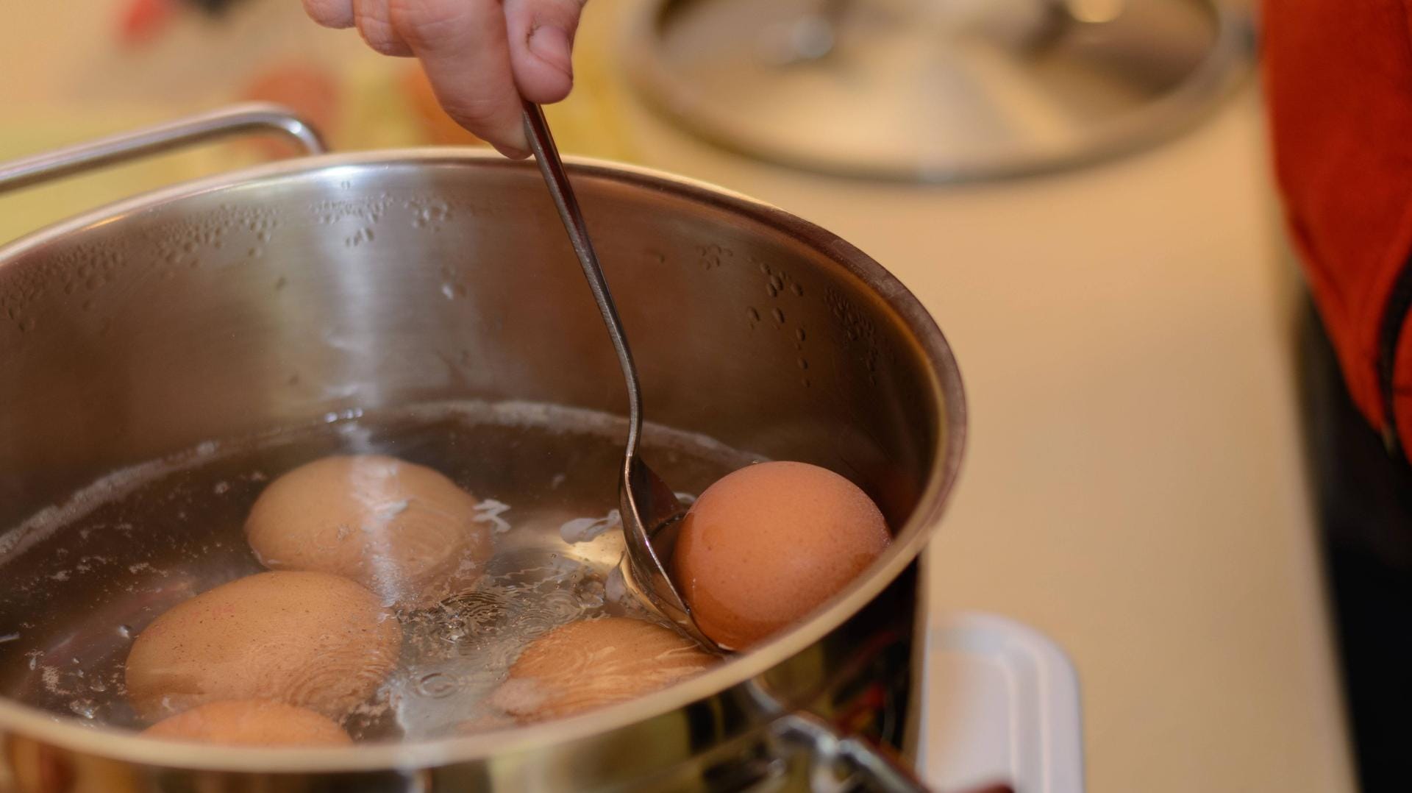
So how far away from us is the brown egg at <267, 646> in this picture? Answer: 0.429 m
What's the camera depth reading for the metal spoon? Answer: 0.464 m
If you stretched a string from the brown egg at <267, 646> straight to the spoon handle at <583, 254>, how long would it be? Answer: 0.111 m
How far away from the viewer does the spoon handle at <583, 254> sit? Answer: 0.449 m
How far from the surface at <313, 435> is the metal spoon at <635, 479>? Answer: 0.100 m
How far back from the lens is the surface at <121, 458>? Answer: 0.498 m
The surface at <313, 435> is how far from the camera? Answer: 0.515 m
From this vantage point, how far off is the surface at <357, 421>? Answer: 0.519 m
